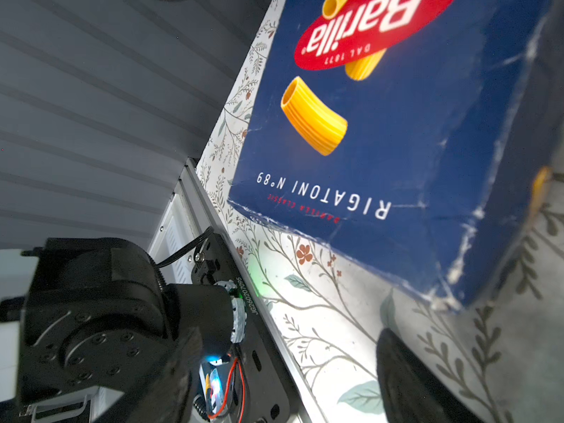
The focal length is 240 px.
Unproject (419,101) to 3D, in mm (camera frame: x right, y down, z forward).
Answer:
(47, -35, 79)

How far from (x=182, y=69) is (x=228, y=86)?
0.078m

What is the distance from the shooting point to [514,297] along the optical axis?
0.331 ft

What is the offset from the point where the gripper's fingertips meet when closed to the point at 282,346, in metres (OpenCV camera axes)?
(-0.001, 0.052, 0.095)

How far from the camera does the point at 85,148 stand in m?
0.375

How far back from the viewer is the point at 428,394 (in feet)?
0.209

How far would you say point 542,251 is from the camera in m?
0.097

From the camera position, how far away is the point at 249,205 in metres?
0.142

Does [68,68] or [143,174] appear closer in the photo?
[68,68]

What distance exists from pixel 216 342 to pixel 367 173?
0.597 feet

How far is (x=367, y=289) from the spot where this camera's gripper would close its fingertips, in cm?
7.6

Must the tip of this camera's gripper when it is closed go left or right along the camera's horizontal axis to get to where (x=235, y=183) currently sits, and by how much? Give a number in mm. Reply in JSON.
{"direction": "left", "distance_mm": 33}

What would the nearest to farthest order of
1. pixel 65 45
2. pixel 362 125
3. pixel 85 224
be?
1. pixel 362 125
2. pixel 65 45
3. pixel 85 224

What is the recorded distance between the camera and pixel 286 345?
0.615 feet

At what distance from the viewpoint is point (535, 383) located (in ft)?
0.302

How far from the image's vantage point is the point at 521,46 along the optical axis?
0.060m

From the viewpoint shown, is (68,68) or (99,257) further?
(68,68)

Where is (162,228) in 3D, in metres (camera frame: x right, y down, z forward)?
(-0.231, 0.030, 0.465)

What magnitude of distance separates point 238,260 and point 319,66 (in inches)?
7.68

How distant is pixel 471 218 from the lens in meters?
0.061

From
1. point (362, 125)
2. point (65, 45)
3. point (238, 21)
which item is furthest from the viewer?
point (238, 21)

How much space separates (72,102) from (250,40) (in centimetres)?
28.4

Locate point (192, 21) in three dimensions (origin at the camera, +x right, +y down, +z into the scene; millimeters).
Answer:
(-135, -268, 354)

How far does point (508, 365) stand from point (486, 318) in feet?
0.057

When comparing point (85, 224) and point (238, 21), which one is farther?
point (85, 224)

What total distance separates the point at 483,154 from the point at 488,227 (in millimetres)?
18

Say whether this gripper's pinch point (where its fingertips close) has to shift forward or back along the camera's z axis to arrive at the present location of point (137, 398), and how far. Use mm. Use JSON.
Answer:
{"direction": "back", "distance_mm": 35}
